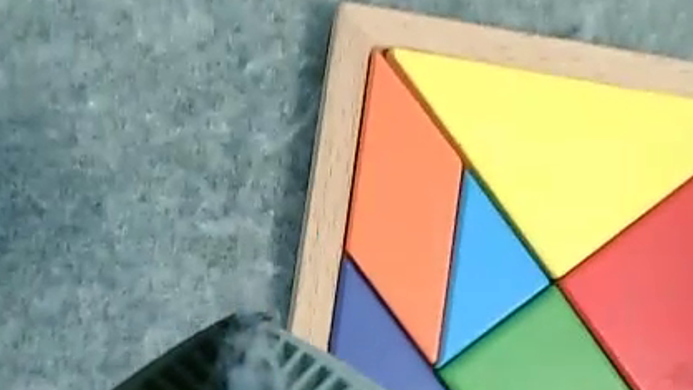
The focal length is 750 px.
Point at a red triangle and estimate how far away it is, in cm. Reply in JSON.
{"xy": [662, 296], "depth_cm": 18.4}
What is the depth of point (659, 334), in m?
0.183
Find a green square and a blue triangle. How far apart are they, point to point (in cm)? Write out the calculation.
Green square: pixel (536, 384), depth ≈ 18.0 cm
Blue triangle: pixel (496, 274), depth ≈ 18.1 cm
Gap in the image plane ≈ 2.8 cm
Depth gap = 18.1 - 18.0 = 0.1 cm
Straight-line distance = √(gap in the image plane² + depth gap²) = √(2.8² + 0.1²) = 2.8 cm
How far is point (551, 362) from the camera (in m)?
0.181
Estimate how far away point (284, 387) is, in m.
0.110
